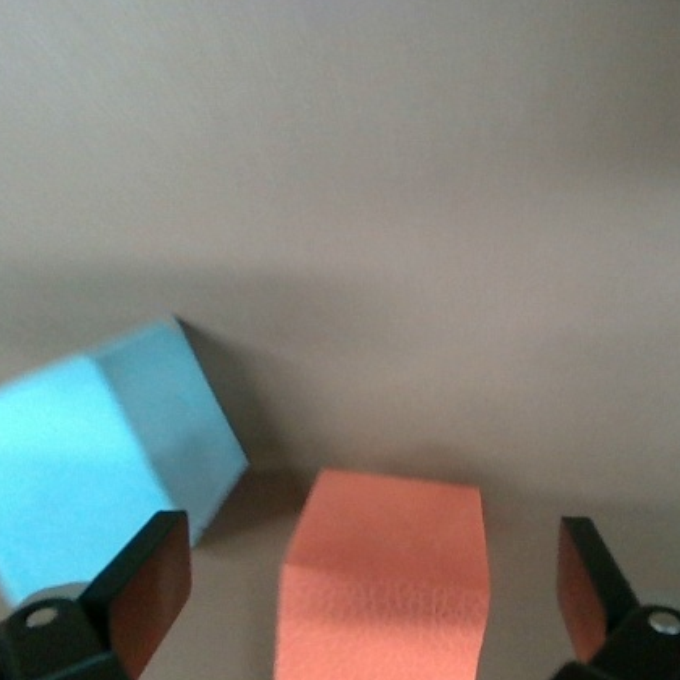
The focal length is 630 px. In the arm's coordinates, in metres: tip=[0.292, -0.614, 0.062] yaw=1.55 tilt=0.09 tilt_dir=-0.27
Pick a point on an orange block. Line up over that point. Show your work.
Orange block: at (386, 578)
Where the gripper would land: (390, 449)
Error right in the image: about 0.002 m
Error up in the image: about -0.013 m
Image right, in the arm's axes = (cos(yaw), sin(yaw)) = (cos(1.55), sin(1.55)) = (0.021, 1.000)
Image up, in the arm's axes = (-sin(yaw), cos(yaw)) = (-1.000, 0.021)
Move = error right * image right + error up * image up = 0.002 * (0.021, 1.000) + (-0.013) * (-1.000, 0.021) = (0.013, 0.002) m
Goal = tip + move = (0.292, -0.614) + (0.013, 0.002) = (0.305, -0.612) m
Length of the move = sqrt(0.013^2 + 0.002^2) = 0.013 m
Lined up already (within 0.02 m)? 0.013 < 0.02, so yes
